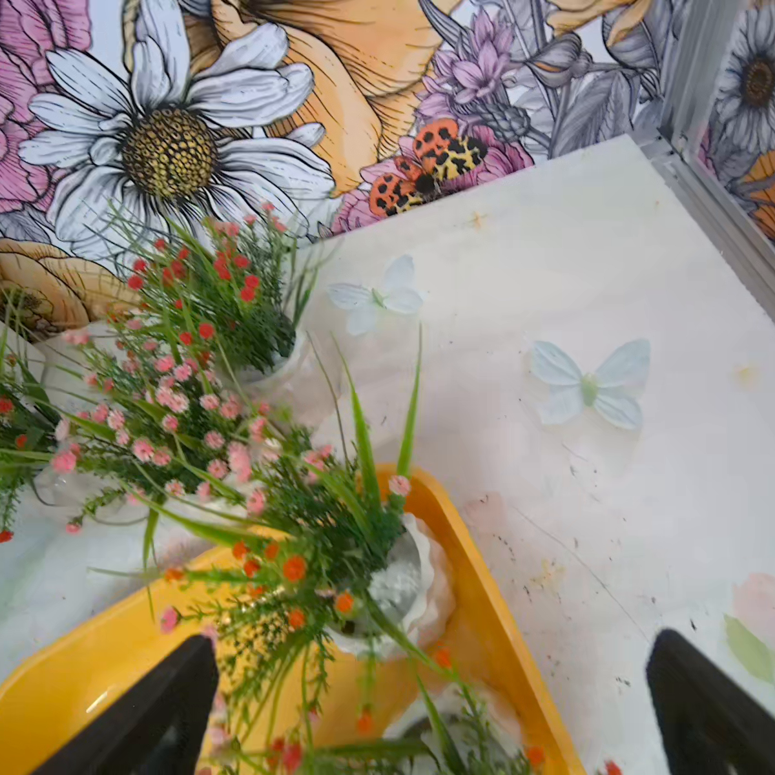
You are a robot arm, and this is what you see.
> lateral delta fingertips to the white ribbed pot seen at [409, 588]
left by 1.2 centimeters
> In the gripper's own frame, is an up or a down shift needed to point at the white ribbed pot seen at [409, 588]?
down
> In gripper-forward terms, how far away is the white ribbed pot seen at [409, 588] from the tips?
12.6 centimeters
